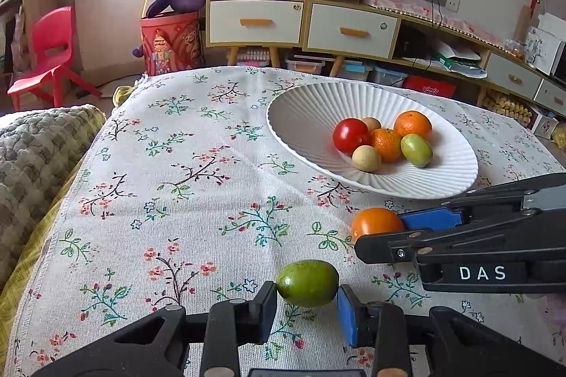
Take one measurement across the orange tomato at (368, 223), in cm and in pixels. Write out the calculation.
Actual span ≈ 3.2 cm
Edges: (351, 227), (398, 217)
Span in pixels = √((398 − 351)² + (227 − 217)²) = 48 px
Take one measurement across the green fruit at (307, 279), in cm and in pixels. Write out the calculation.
Actual span ≈ 2.5 cm
Edges: (307, 259), (307, 307)
Span in pixels = 307 − 259 = 48 px
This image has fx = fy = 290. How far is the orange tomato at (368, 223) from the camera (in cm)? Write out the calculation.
Distance from the camera = focal length × actual span / span in pixels = 290 × 3.2 / 48 = 19.3 cm
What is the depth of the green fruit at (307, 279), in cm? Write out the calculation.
Distance from the camera = focal length × actual span / span in pixels = 290 × 2.5 / 48 = 15.1 cm
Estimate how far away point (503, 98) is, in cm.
126.9
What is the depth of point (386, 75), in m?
1.191
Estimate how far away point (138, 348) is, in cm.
6.3
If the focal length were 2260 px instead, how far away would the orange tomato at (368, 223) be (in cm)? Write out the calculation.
Distance from the camera = focal length × actual span / span in pixels = 2260 × 3.2 / 48 = 150.7 cm
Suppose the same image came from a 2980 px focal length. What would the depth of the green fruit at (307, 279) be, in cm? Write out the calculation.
Distance from the camera = focal length × actual span / span in pixels = 2980 × 2.5 / 48 = 155.2 cm
